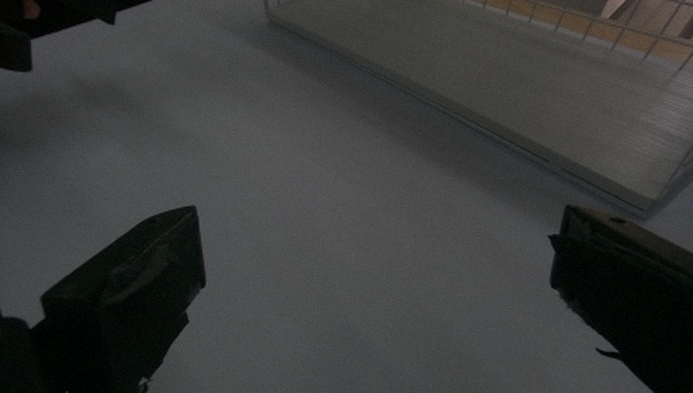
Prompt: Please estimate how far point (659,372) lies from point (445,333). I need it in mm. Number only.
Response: 121

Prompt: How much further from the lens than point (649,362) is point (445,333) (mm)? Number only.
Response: 114

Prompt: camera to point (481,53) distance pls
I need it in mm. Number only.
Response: 315

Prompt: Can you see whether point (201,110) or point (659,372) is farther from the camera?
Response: point (201,110)

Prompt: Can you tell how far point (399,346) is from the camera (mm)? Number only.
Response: 177

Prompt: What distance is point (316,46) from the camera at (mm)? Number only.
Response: 363

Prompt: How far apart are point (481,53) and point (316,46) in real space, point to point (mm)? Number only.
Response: 160

